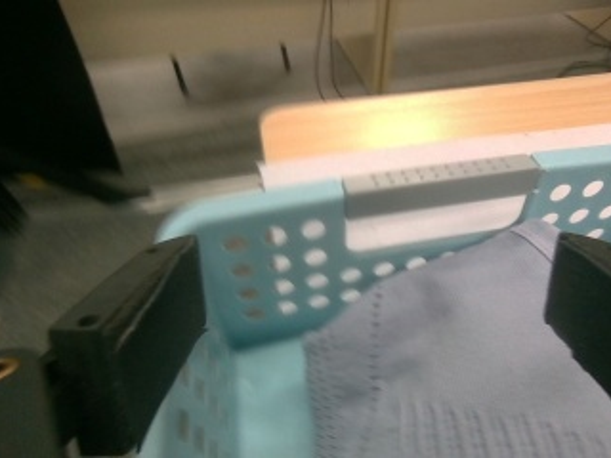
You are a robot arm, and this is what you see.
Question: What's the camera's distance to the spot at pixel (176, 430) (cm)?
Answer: Looks like 10.8cm.

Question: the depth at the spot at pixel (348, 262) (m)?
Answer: I'd say 0.180m.

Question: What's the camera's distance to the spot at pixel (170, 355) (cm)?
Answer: It's about 8.0cm away.

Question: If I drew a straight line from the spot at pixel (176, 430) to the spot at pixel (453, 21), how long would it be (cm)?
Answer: Around 153.8cm, point to point.

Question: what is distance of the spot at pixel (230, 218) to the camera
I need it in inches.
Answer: About 6.0in from the camera.

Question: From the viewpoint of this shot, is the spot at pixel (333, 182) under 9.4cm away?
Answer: No

